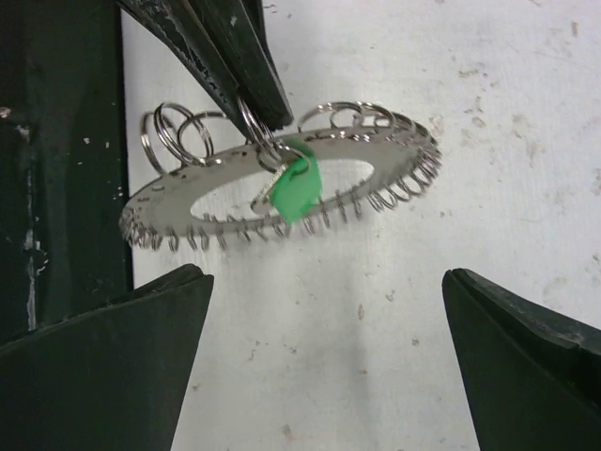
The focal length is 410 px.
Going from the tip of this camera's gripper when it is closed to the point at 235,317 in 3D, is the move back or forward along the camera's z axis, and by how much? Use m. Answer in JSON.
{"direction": "forward", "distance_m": 0.141}

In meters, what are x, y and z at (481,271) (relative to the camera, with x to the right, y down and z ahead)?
(0.133, 0.034, 0.290)

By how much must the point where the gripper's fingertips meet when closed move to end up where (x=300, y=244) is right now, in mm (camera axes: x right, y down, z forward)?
(-8, -4, 144)

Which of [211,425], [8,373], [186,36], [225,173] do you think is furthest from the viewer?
[211,425]

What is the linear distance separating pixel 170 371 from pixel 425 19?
302mm

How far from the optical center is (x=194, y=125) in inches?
11.57

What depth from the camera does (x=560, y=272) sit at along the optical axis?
0.289m

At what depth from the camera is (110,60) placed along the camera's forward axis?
302 millimetres

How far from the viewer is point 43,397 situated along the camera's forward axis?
6.8cm

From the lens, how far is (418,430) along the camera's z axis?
0.925 ft

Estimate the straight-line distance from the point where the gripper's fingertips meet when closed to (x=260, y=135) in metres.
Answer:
0.057

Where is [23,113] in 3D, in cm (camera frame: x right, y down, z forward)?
(-19.3, -7.9, 29.9)

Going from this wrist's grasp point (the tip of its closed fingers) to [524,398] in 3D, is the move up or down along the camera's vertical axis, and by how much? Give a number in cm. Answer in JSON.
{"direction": "down", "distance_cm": 2.0}

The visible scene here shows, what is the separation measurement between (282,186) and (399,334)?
196 millimetres

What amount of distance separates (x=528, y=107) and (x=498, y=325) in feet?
0.860

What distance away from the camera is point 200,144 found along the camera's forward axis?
295 millimetres

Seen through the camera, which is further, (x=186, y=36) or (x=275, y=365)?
(x=275, y=365)

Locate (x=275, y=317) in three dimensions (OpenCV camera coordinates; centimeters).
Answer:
(-1.7, 6.4, 29.0)

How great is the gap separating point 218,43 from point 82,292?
243 millimetres

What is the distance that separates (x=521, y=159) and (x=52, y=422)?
0.317 meters

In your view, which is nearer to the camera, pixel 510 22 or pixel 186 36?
pixel 186 36

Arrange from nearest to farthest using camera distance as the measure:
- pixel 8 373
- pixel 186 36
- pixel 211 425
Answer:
pixel 8 373 → pixel 186 36 → pixel 211 425

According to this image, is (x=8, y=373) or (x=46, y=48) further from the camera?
(x=46, y=48)

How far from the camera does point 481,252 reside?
0.953ft

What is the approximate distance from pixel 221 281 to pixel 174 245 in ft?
0.133

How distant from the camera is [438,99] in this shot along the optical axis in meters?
0.299

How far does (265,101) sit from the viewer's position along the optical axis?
0.375 ft
